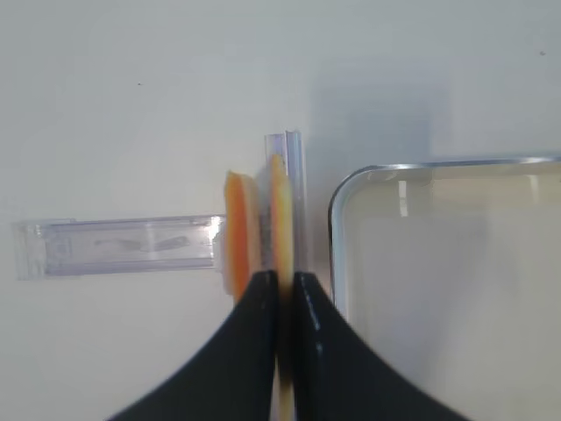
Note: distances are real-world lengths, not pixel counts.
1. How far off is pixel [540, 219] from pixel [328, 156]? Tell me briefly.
Around 13.9 centimeters.
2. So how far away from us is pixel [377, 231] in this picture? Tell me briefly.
Pixel [377, 231] sits about 28.0 centimeters away.
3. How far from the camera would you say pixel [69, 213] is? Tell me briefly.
It's roughly 28.6 centimeters from the lens.
